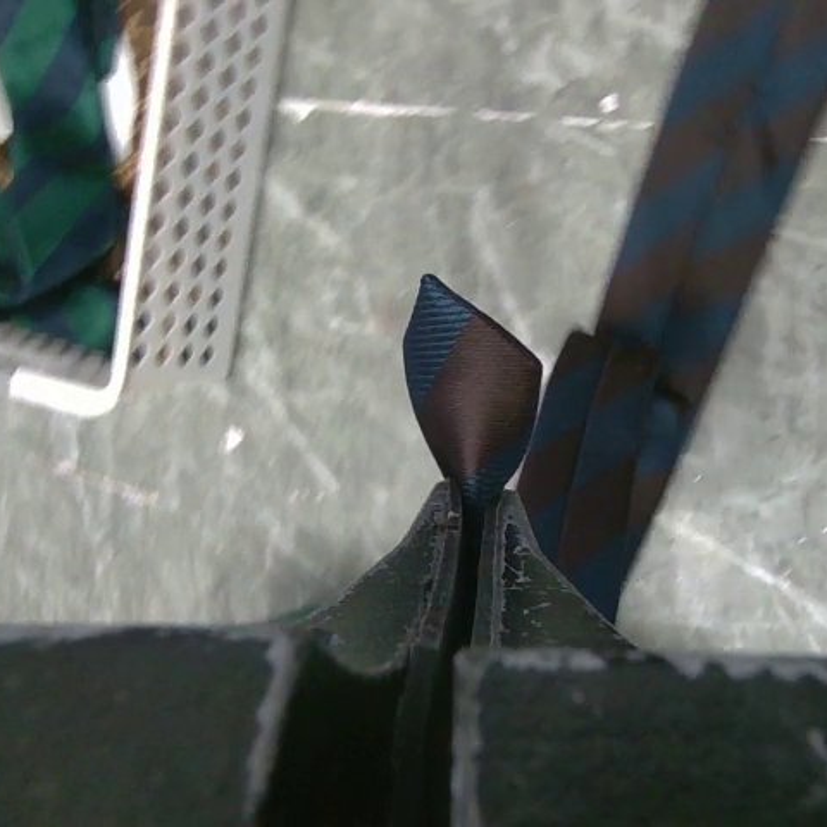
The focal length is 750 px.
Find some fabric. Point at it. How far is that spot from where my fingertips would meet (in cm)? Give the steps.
Where the fingertips would meet: at (484, 505), depth: about 14.9 cm
Fabric: at (762, 68), depth: about 30.8 cm
Ahead = object depth - fingertip depth = 30.8 - 14.9 = 15.9 cm
Right of the fingertips: about 10.9 cm
Down from the fingertips: about -16.3 cm
Total distance = sqrt(ahead^2 + right^2 + down^2) = sqrt(15.9^2 + 10.9^2 + (-16.3)^2) = 25.2 cm
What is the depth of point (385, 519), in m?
0.381
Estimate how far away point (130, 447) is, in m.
0.432
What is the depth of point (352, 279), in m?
0.379
